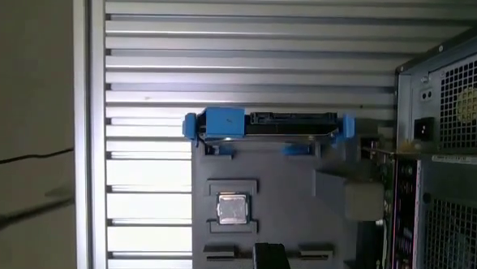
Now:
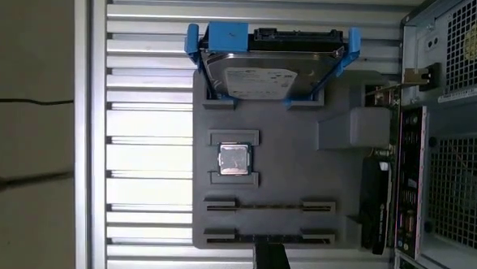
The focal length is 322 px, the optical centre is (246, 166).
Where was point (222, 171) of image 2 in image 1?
[221, 221]
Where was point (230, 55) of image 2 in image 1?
[227, 138]
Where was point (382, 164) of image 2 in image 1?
[378, 221]
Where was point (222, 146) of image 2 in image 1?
[221, 197]
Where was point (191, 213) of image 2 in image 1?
[190, 259]
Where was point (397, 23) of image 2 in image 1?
[392, 71]
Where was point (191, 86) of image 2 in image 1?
hidden
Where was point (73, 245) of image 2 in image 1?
[74, 261]
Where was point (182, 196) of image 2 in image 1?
[182, 242]
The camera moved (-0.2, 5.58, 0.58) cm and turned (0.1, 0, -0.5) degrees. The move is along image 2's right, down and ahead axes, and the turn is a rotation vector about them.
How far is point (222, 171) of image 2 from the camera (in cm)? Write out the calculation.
Match in image 1: (221, 221)
Lens distortion: small
Without the rotation = (221, 221) rotated by (-0.1, 0, 0.5) degrees = (221, 221)
Parallax in y = 221 - 171 = 50 px
Pixels from centre = 221 - 166 = 55 px
Depth = (focal length × move down - pixels from centre × move ahead) / parallax = (322 × 5.58 - 55 × 0.58) / 50 = (1796.76 - 31.9) / 50 = 1764.86 / 50 = 35.3 cm
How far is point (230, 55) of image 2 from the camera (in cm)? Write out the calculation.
Match in image 1: (227, 138)
Lens distortion: small
Without the rotation = (227, 138) rotated by (-0.1, 0, 0.5) degrees = (227, 138)
Parallax in y = 138 - 55 = 83 px
Pixels from centre = 138 - 166 = -28 px
Depth = (focal length × move down - pixels from centre × move ahead) / parallax = (322 × 5.58 - (-28) × 0.58) / 83 = (1796.76 - (-16.24)) / 83 = 1813 / 83 = 21.8 cm
